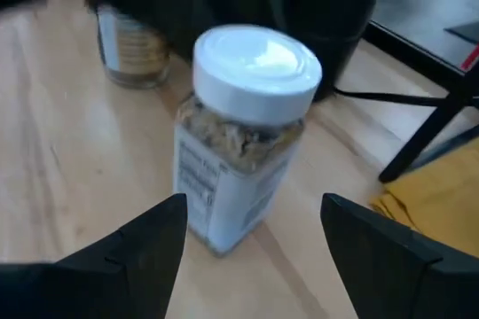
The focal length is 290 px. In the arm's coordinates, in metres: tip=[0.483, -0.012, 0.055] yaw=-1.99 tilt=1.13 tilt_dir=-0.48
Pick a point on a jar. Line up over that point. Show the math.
Jar: at (257, 70)
Going straight down, the gripper lands at: (235, 274)
Error right in the picture ≈ -0.007 m, ignoring height (the point only appears right of the landing spot because of the viewpoint)
Error up in the picture ≈ 0.020 m
Picture right, in the arm's axes = (cos(yaw), sin(yaw)) = (cos(-1.99), sin(-1.99)) = (-0.407, -0.913)
Picture up, in the arm's axes = (-sin(yaw), cos(yaw)) = (0.913, -0.407)
Move = error right · picture right + error up · picture up = -0.007 · (-0.407, -0.913) + 0.020 · (0.913, -0.407) = (0.021, -0.002) m
New position = tip + move = (0.483, -0.012) + (0.021, -0.002) = (0.504, -0.014) m
Length of the move = √(0.021² + (-0.002)²) = 0.021 m
Already lined up (within 0.02 m)? 0.021 ≥ 0.02, so no
